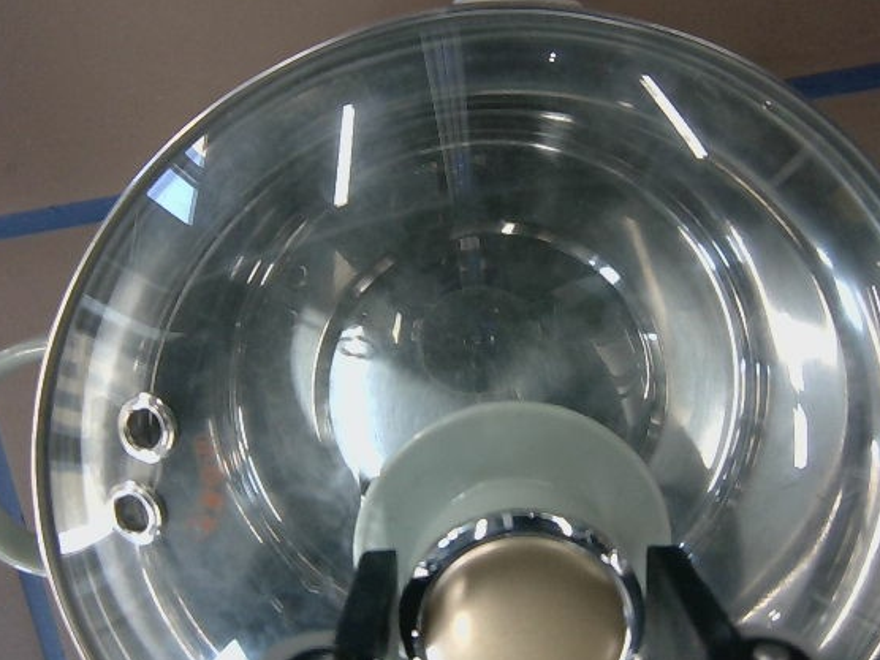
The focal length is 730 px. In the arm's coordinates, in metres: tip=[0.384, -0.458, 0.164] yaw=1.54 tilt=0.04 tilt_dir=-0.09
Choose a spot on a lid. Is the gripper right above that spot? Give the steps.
Lid: pixel (246, 292)
Spot straight below the gripper: (521, 585)
Gap right in the image: about -0.076 m
Gap up in the image: about 0.059 m
Image right, in the arm's axes = (cos(yaw), sin(yaw)) = (cos(1.54), sin(1.54)) = (0.031, 1.000)
Image up, in the arm's axes = (-sin(yaw), cos(yaw)) = (-1.000, 0.031)
Move = gap right * image right + gap up * image up = -0.076 * (0.031, 1.000) + 0.059 * (-1.000, 0.031) = (-0.061, -0.074) m
Target = tip + move = (0.384, -0.458) + (-0.061, -0.074) = (0.323, -0.532) m
Distance to move = sqrt((-0.061)^2 + (-0.074)^2) = 0.096 m
Lined up (within 0.02 m)? 0.096 >= 0.02, so no
